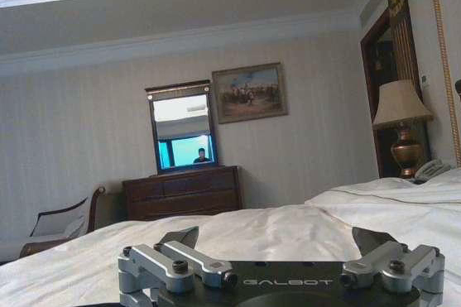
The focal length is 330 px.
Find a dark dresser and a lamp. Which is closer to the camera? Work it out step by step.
Dark dresser: pixel (201, 191), depth: about 318.5 cm
Lamp: pixel (401, 107), depth: about 226.8 cm
Depths: 226.8 < 318.5
Answer: lamp
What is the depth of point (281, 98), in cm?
369.3
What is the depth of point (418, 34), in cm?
243.8
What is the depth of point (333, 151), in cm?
368.0
